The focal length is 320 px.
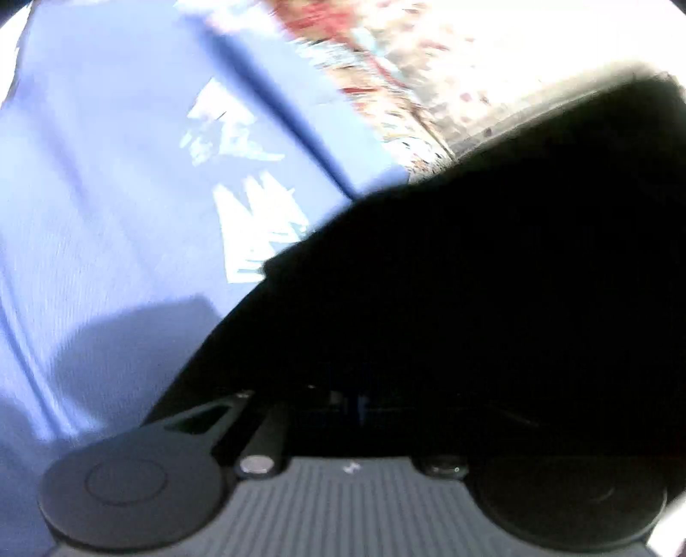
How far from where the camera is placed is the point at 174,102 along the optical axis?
0.199 meters

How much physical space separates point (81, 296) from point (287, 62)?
1.474 feet

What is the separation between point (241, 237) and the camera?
0.194 meters

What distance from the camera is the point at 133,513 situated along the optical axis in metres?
0.038

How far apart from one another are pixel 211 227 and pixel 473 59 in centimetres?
118.3

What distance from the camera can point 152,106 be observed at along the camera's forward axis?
0.174 meters

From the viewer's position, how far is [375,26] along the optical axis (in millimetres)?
844

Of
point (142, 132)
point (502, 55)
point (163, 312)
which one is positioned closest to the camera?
point (163, 312)

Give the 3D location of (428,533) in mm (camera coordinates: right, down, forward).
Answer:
(13, 40, 42)

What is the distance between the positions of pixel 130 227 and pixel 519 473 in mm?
174

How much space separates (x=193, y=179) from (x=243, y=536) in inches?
7.81

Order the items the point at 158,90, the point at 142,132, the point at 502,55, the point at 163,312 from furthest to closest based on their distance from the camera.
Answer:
the point at 502,55, the point at 158,90, the point at 142,132, the point at 163,312

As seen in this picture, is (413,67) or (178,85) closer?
(178,85)

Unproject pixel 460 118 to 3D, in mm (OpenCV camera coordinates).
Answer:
(412, -662, 1018)

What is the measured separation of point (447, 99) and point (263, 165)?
103.0 centimetres

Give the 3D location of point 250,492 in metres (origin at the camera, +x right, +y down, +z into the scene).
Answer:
(-0.019, 0.038, 0.051)

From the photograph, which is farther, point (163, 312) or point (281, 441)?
point (163, 312)

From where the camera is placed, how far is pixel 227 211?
0.193 meters

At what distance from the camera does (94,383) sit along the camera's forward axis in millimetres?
83

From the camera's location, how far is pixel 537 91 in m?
0.864

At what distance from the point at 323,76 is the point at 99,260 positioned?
1.554ft

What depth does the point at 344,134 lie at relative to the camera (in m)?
0.412

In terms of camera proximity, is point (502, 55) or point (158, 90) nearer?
point (158, 90)
